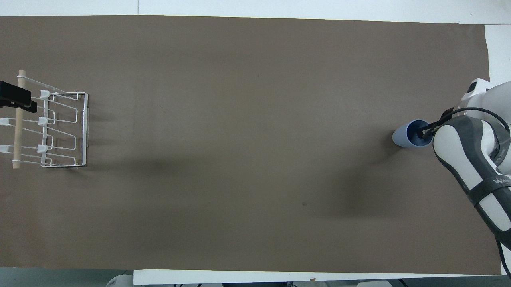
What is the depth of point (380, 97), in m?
0.871
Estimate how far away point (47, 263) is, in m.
0.806
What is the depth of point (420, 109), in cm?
86.2
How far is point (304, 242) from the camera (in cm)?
82.5
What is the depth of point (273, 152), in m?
0.852
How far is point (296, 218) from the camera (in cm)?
83.7
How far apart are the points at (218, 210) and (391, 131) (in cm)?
59.3
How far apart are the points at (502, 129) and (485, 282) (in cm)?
163.2
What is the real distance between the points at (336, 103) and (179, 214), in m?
0.603
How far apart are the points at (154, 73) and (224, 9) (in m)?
0.310
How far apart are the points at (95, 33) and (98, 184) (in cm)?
48.8
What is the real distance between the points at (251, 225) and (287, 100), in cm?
40.8
